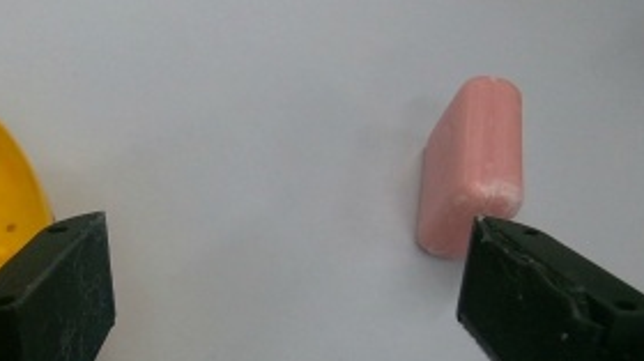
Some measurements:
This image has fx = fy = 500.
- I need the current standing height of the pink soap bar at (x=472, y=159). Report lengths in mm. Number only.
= 54
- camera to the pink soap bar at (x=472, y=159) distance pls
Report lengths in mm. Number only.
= 214
